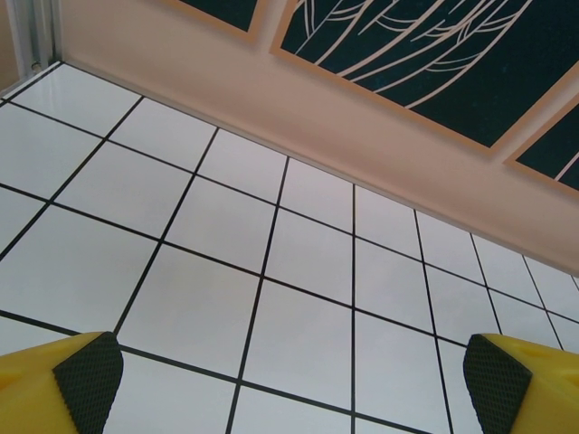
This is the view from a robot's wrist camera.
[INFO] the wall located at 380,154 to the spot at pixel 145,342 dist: 38.8 cm
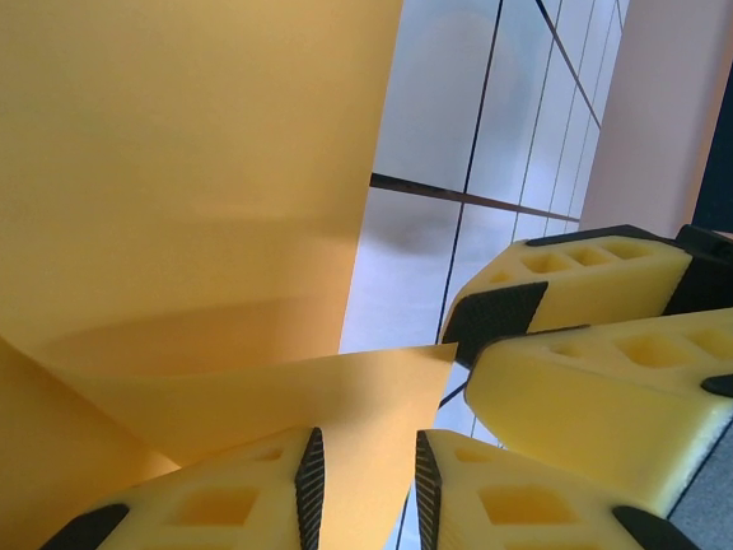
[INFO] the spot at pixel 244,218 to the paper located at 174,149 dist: 2.2 cm
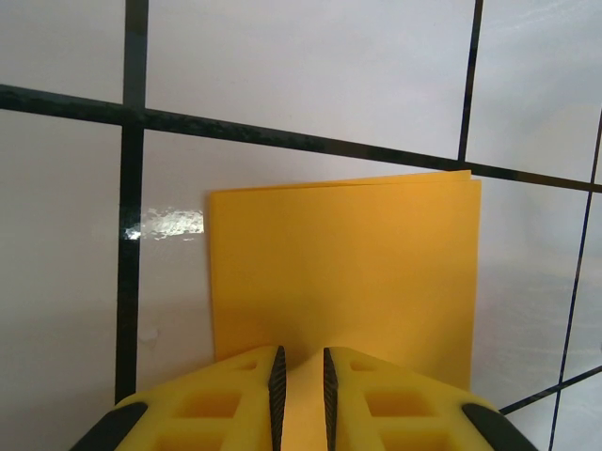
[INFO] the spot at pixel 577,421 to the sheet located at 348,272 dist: 19.4 cm
